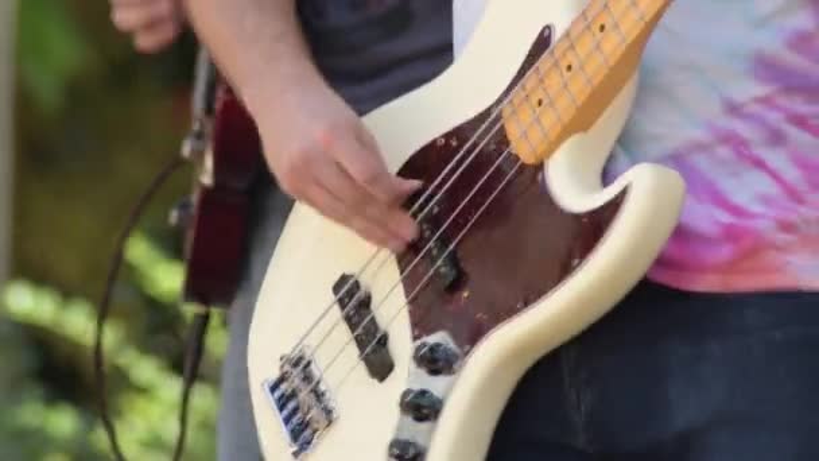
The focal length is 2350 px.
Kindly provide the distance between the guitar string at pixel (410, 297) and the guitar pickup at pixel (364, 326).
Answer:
0.05 m.
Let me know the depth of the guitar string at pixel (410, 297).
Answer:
1.89 m.
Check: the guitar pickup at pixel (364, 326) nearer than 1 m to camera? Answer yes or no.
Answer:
No.
